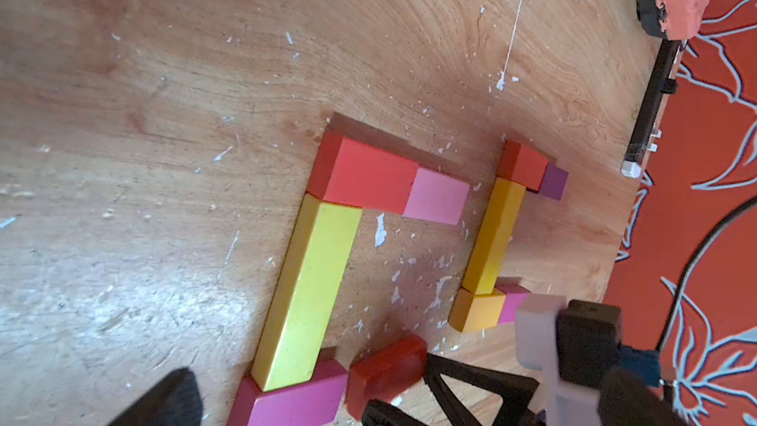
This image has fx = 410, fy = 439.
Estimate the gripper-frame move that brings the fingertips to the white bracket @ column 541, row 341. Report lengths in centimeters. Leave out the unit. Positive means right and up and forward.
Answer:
[8.0, -10.0, 9.7]
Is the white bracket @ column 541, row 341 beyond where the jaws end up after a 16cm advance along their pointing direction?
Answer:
nope
